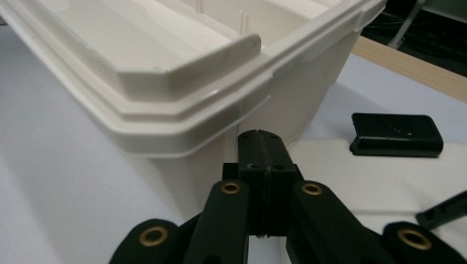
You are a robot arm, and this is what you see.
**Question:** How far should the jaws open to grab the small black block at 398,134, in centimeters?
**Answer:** 3.4 cm

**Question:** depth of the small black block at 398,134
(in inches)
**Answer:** 7.2 in

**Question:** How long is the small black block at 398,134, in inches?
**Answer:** 2.5 in

